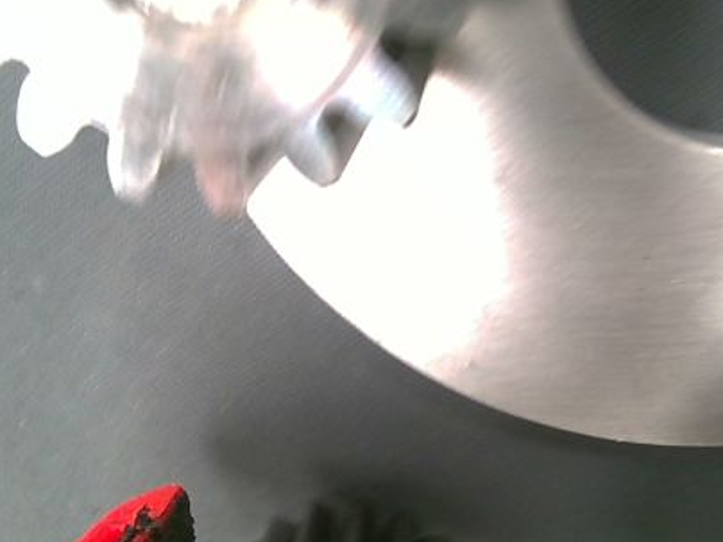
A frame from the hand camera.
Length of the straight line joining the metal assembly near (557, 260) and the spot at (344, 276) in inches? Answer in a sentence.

The actual distance between the metal assembly near (557, 260) and the spot at (344, 276) is close to 1.1 in.

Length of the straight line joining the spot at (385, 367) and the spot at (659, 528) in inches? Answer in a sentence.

The actual distance between the spot at (385, 367) and the spot at (659, 528) is close to 2.2 in.

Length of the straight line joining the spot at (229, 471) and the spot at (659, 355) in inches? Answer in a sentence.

The actual distance between the spot at (229, 471) and the spot at (659, 355) is close to 2.9 in.

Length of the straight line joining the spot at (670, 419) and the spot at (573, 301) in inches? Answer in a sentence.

The actual distance between the spot at (670, 419) and the spot at (573, 301) is close to 1.0 in.

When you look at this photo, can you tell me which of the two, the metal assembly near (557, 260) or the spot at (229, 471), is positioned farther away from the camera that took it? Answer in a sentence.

Of the metal assembly near (557, 260) and the spot at (229, 471), the more distant from the viewpoint is the spot at (229, 471).

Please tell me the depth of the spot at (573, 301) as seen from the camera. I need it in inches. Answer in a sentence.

The estimated depth of the spot at (573, 301) from the camera is 3.5 in.

